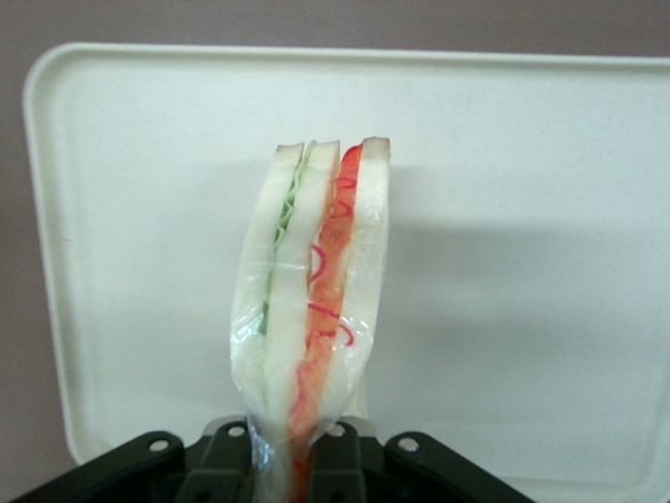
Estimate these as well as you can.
How much more remote from the camera is pixel <617, 319> than pixel <95, 471>? 14.8 centimetres
How much more remote from the camera is pixel <65, 316> than pixel <156, 30>? 3.7 centimetres
What's the depth of pixel <586, 100> in this frame? 22.2 centimetres
How far into the scene is pixel <163, 164>, counting from the camera? 24.2 centimetres
Give the depth of pixel <563, 148> relative to the camera. 22.8 centimetres
